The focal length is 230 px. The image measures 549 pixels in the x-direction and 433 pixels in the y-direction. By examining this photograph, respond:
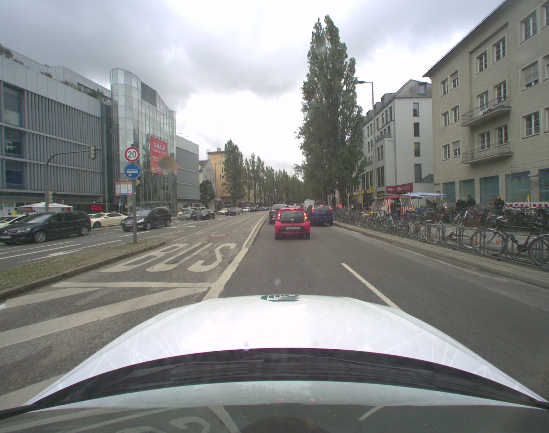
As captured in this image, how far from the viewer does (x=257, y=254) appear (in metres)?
7.45

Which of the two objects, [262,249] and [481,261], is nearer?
[481,261]

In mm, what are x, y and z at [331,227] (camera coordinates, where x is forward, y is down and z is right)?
(15617, 746, 3833)

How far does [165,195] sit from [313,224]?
40.4m

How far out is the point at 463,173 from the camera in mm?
25263

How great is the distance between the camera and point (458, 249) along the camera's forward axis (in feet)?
23.3

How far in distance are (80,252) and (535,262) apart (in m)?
12.3

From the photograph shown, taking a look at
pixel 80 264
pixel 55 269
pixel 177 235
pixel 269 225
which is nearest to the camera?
pixel 55 269

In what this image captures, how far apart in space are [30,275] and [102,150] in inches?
206

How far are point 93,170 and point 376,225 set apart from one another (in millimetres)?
44907

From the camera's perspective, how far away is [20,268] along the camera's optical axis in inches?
236

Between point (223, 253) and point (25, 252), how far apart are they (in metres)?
8.50

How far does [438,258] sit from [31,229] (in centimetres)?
1822

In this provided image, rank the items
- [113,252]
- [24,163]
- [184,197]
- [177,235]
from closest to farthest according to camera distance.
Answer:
[113,252], [177,235], [24,163], [184,197]

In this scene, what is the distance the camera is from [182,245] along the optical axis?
930 cm

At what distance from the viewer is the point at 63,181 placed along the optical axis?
34663mm

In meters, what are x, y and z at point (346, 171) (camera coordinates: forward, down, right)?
(32.42, -6.20, 10.16)

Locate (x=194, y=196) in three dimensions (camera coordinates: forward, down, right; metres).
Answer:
(67.45, -5.63, -23.11)

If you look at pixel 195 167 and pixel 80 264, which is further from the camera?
pixel 195 167

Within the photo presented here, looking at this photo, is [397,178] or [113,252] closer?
[113,252]

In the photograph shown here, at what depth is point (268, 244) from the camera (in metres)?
9.30

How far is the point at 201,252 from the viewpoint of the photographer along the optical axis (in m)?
7.96

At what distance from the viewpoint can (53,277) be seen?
16.1 feet
